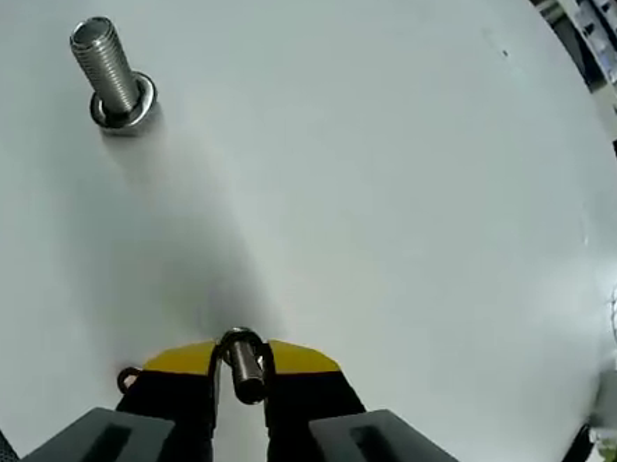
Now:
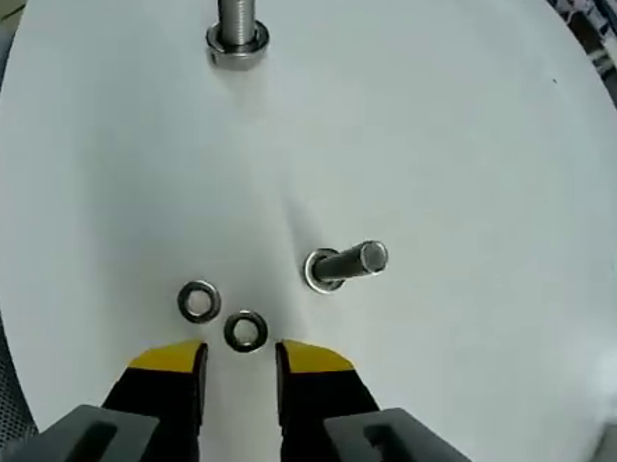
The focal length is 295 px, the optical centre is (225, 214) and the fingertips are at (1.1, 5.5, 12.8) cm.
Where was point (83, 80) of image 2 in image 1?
out of view
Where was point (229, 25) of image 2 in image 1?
[108, 95]
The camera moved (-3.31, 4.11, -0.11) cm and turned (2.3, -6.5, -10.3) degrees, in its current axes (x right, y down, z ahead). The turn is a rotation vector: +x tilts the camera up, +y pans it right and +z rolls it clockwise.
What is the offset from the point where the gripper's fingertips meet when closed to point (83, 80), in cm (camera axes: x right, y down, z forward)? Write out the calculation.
In image 1: out of view, so can't triangulate
Depth by eye ≈ 17.1 cm
Right of the camera ≈ -9.8 cm
Down from the camera ≈ -9.3 cm
From the fingertips = (right, down, depth) − fingertips = (-9.8, -9.3, 17.1) − (1.1, 5.5, 12.8) = (-10.9, -14.8, 4.3) cm
Is that point where the fingertips would close? no
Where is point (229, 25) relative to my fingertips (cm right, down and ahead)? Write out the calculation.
In image 1: (108, 95)
Lens distortion: too large to triangulate
Depth by eye ≈ 13.5 cm
Right of the camera ≈ 0.2 cm
Down from the camera ≈ -10.1 cm
From the fingertips = (right, down, depth) − fingertips = (0.2, -10.1, 13.5) − (1.1, 5.5, 12.8) = (-0.9, -15.6, 0.7) cm
Is that point where the fingertips would close? no
